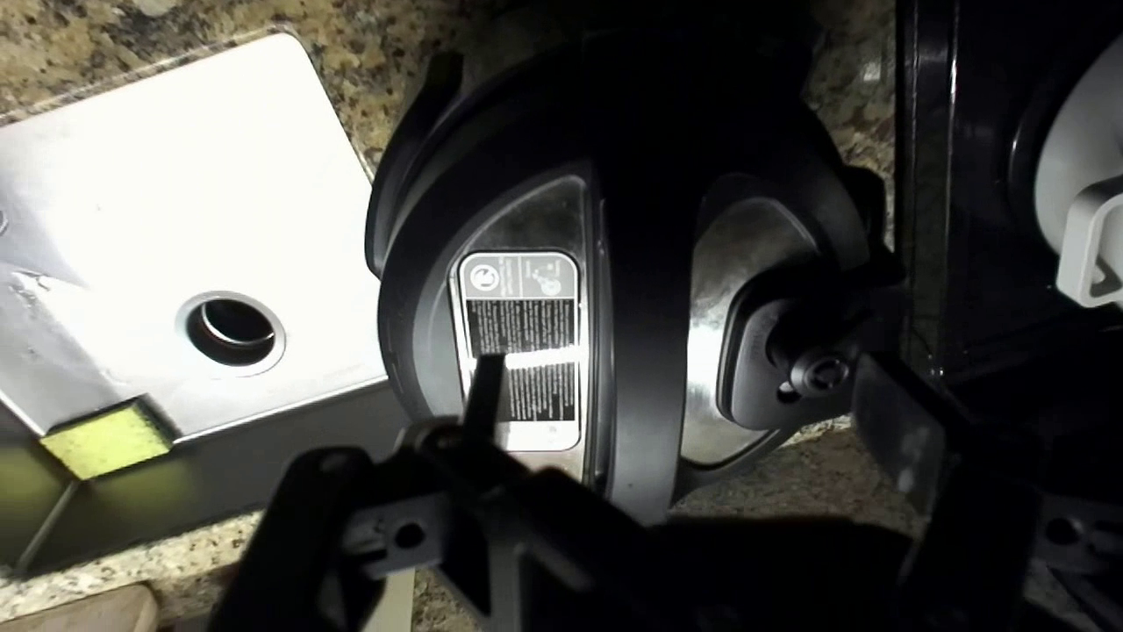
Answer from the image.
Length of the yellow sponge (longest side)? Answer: 0.13 m
